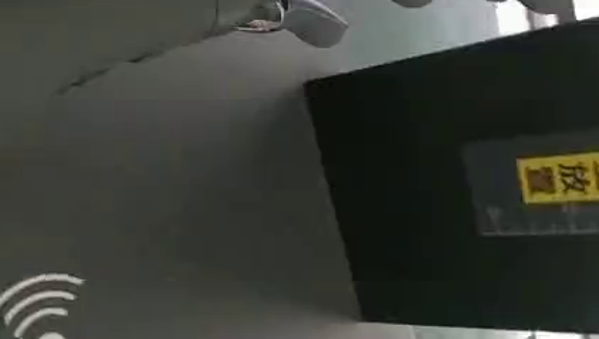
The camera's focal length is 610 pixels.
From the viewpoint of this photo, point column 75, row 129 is 205 mm away.
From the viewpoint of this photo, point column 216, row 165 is 240 mm away.
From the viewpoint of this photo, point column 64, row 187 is 200 mm away.
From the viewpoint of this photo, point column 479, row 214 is 231 mm away.
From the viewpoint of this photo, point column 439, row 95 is 231 mm away.
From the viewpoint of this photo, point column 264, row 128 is 259 mm away.
